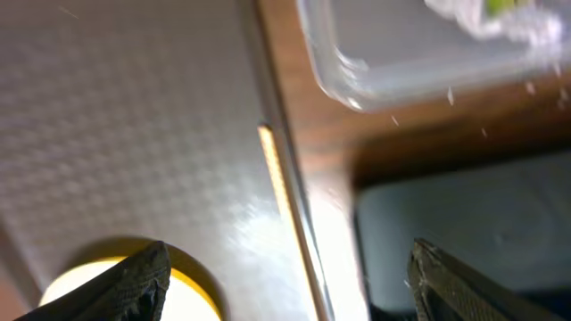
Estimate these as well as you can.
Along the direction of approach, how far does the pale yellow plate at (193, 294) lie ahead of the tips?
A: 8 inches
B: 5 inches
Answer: B
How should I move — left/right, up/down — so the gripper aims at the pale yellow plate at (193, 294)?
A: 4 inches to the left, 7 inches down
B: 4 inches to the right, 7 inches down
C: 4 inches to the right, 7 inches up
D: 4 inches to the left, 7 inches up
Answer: A
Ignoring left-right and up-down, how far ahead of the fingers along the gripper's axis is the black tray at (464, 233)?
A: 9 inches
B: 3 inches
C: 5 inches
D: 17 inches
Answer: C
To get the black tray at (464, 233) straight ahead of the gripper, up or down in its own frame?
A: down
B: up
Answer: A
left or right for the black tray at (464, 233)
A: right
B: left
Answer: A
